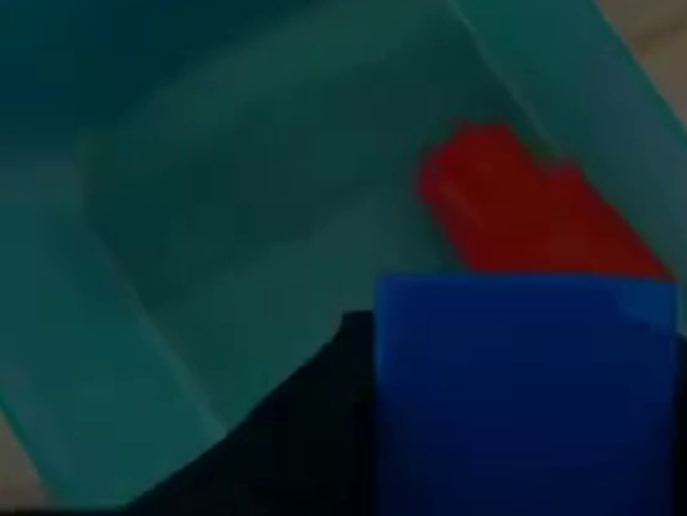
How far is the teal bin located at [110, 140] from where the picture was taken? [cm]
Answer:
21.2cm.
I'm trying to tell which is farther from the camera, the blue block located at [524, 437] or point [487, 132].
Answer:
Point [487, 132].
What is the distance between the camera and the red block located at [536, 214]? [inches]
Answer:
6.6in.
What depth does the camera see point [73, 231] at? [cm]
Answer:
21.1cm.
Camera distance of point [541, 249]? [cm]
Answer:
16.6cm.
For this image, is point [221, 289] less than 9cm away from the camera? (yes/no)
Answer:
No.
